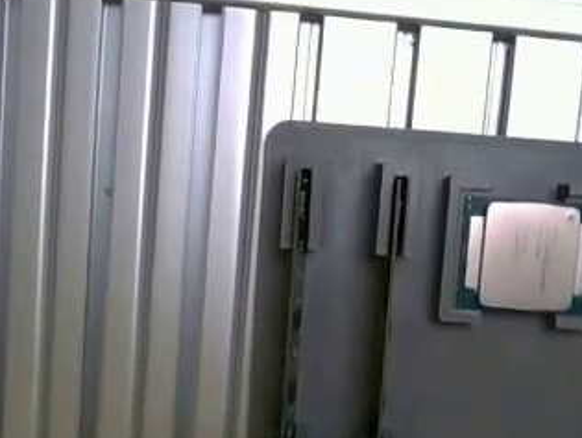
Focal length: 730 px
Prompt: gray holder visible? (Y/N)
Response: Y

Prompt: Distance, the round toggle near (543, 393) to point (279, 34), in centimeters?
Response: This image doesn't seem to have a round toggle in it.

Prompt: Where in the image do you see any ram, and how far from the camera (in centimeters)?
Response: (381, 353), 29.6 cm

